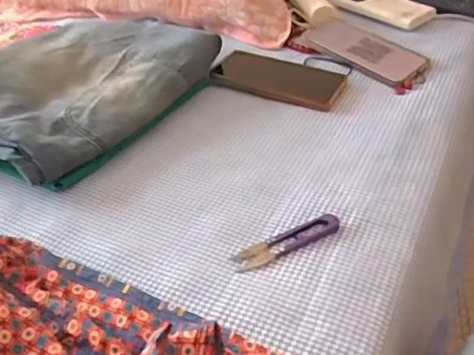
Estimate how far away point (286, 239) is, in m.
0.467
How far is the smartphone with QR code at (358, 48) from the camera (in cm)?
73.4
